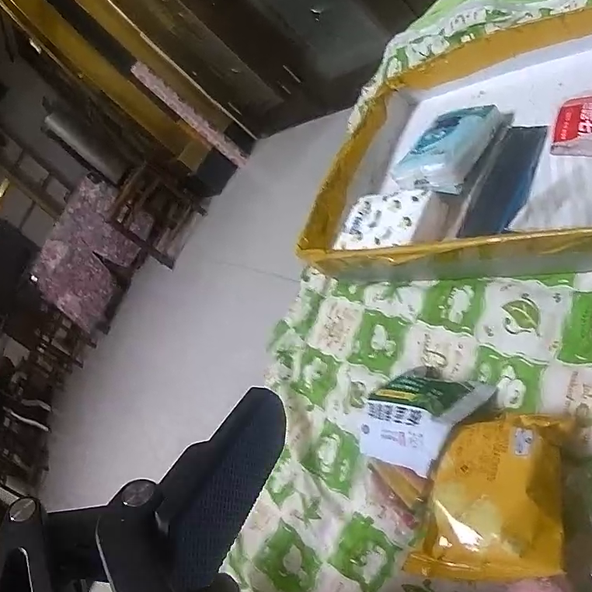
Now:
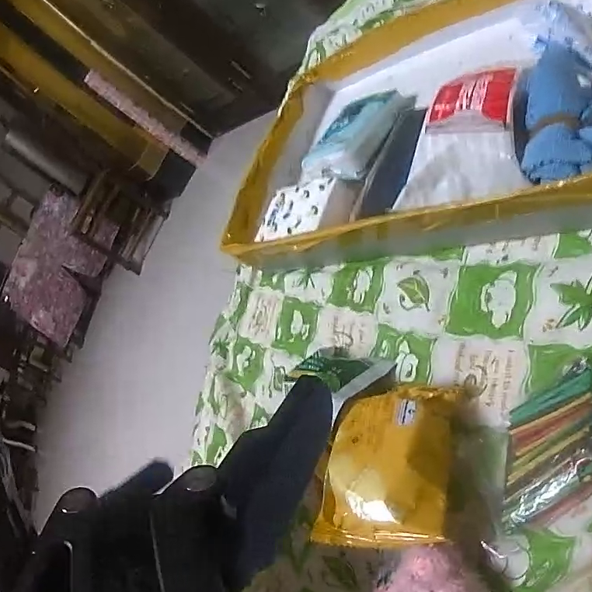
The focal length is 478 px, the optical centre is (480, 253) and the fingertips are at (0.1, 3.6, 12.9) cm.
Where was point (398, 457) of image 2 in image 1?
[517, 488]
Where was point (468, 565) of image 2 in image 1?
out of view
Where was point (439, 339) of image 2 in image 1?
[549, 366]
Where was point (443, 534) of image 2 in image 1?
[561, 568]
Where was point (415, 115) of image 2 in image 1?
[525, 133]
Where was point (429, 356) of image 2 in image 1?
[537, 382]
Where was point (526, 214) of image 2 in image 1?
out of view
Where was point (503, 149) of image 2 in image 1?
out of view
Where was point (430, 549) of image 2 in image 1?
[543, 583]
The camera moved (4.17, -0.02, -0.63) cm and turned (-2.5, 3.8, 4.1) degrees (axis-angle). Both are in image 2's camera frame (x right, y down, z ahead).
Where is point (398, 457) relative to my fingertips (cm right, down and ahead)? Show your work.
Match in image 1: (517, 488)
Lens distortion: too large to triangulate
Depth ≈ 17.7 cm
Right of the camera ≈ -3.3 cm
Down from the camera ≈ 8.2 cm
Offset = (right, down, depth) - fingertips = (-3.3, 8.2, 17.7) - (0.1, 3.6, 12.9) = (-3.4, 4.6, 4.8) cm
If I closed now, would that point be between the fingertips? no
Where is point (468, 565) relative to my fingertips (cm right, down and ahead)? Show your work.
Match in image 1: out of view, so can't triangulate
Depth ≈ 16.1 cm
Right of the camera ≈ -0.5 cm
Down from the camera ≈ 12.5 cm
Offset = (right, down, depth) - fingertips = (-0.5, 12.5, 16.1) - (0.1, 3.6, 12.9) = (-0.6, 8.9, 3.2) cm
If I closed now, would that point be between the fingertips? no
